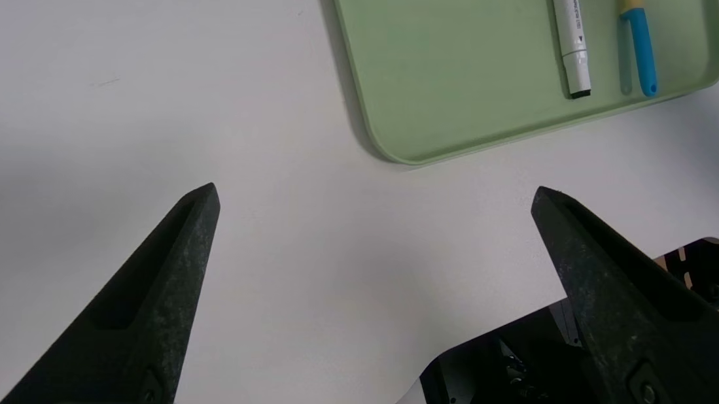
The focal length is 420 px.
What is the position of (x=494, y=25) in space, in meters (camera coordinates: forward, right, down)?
(0.334, 0.104, -0.137)

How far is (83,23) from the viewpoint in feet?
0.782

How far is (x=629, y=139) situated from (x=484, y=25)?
0.573 ft

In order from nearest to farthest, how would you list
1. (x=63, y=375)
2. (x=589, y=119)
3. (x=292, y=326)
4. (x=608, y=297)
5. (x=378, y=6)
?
(x=63, y=375)
(x=608, y=297)
(x=292, y=326)
(x=378, y=6)
(x=589, y=119)

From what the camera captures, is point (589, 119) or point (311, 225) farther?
point (589, 119)

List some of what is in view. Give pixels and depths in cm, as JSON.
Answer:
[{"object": "tray", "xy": [451, 106], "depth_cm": 31.9}]

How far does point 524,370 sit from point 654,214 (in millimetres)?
195

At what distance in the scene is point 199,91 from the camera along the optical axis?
26.0 cm

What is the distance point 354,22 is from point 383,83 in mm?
45

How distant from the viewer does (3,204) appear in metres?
0.223

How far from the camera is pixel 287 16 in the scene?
280mm

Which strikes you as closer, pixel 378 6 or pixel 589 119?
pixel 378 6

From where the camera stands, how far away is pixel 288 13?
0.280m

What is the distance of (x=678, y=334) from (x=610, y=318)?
0.016 metres

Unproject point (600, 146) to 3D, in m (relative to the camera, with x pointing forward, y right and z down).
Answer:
(0.372, 0.209, -0.048)

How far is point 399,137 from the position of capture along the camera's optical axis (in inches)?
11.97

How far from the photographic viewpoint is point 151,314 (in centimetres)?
7.5

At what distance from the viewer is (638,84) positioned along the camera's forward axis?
15.23 inches
